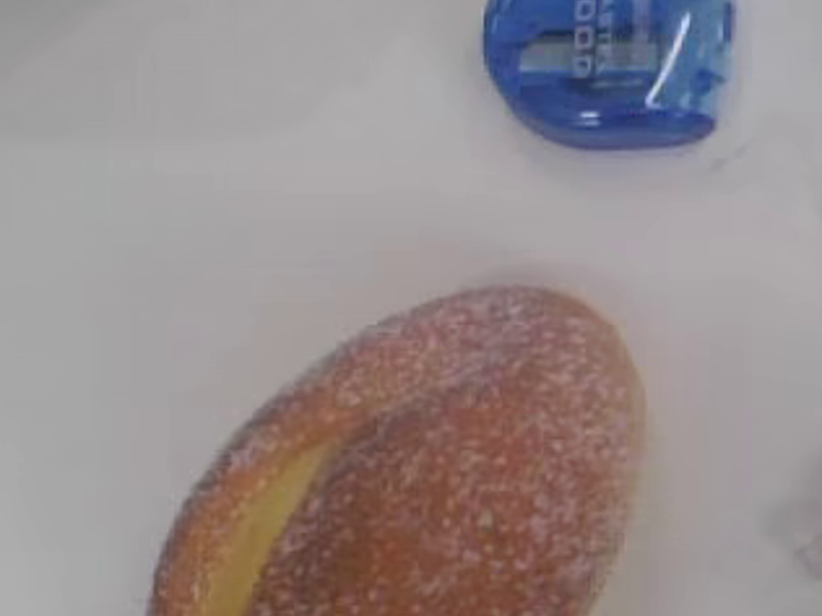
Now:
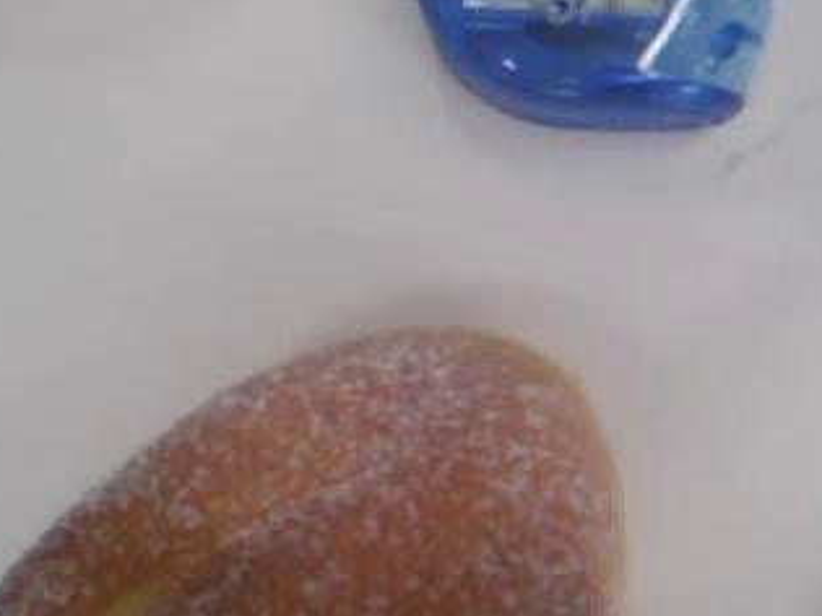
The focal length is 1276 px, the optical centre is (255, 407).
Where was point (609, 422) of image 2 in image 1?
[641, 354]
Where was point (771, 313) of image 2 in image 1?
[752, 270]
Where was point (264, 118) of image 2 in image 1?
[388, 158]
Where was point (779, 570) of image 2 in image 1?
[769, 453]
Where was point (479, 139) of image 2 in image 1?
[540, 162]
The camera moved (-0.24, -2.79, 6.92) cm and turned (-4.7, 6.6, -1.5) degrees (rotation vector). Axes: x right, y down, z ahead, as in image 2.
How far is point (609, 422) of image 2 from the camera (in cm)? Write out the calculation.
Same point in image 1: (641, 354)
Lens distortion: small
With the camera's turn undone = (641, 354) rotated by (4.7, -6.6, 1.5) degrees = (490, 259)
Parallax in y = 259 - 422 = -163 px
Pixels from centre = 259 - 407 = -148 px
Depth = (focal length * move down - pixels from centre * move ahead) / parallax = (1276 * (-2.79) - (-148) * 6.92) / (-163) = (-3560.04 - (-1024.16)) / (-163) = -2535.88 / (-163) = 15.6 cm
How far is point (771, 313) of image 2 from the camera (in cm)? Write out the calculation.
Same point in image 1: (752, 270)
Lens distortion: small
With the camera's turn undone = (752, 270) rotated by (4.7, -6.6, 1.5) degrees = (599, 181)
Parallax in x = 599 - 771 = -172 px
Pixels from centre = 599 - 255 = 344 px
Depth = (focal length * move right - pixels from centre * move ahead) / parallax = (1276 * (-0.24) - 344 * 6.92) / (-172) = (-306.24 - 2380.48) / (-172) = -2686.72 / (-172) = 15.6 cm
